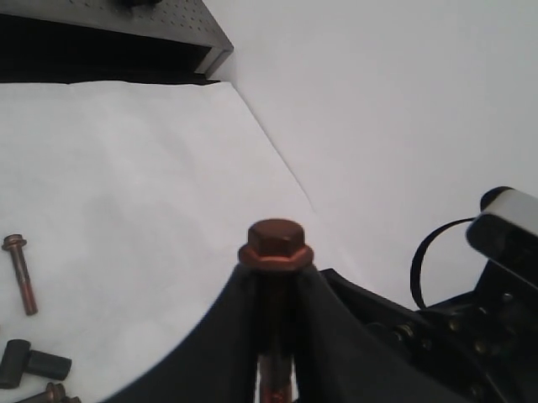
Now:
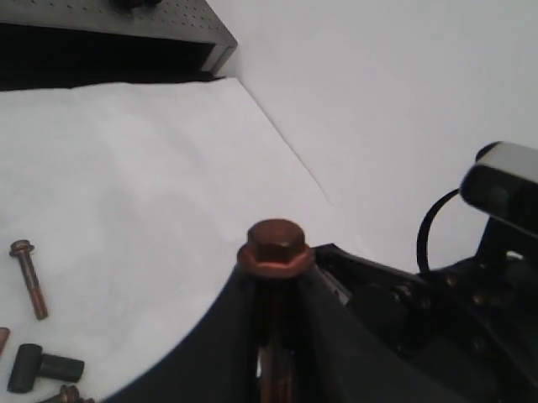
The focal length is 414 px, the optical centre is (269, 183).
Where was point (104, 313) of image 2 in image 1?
[93, 312]
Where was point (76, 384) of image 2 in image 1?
[63, 383]
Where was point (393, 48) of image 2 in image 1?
[387, 65]
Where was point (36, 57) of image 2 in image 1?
[34, 50]
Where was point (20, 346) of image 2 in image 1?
[9, 341]
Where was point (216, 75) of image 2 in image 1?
[210, 78]
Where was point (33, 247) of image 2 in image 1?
[25, 242]
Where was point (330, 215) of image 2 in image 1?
[316, 223]
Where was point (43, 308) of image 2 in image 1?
[32, 304]
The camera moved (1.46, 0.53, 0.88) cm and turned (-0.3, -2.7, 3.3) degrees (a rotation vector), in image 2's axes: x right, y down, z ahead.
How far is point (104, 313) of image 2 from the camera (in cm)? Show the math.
In image 1: (93, 312)
Lens distortion: small
Corrected for the turn = (93, 312) rotated by (0.3, 2.7, -3.3) degrees = (123, 316)
Shift in x = 123 - 104 = 19 px
Pixels from centre = 123 - 269 = -146 px
Depth = (focal length · move right - pixels from centre · move ahead) / shift = (414 · 1.46 - (-146) · 0.88) / 19 = (604.44 - (-128.48)) / 19 = 732.92 / 19 = 38.6 cm
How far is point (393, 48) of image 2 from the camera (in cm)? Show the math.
In image 1: (387, 65)
Lens distortion: small
Corrected for the turn = (387, 65) rotated by (0.3, 2.7, -3.3) degrees = (401, 54)
Shift in x = 401 - 393 = 8 px, too small to triangulate
Depth ≈ 63.3 cm
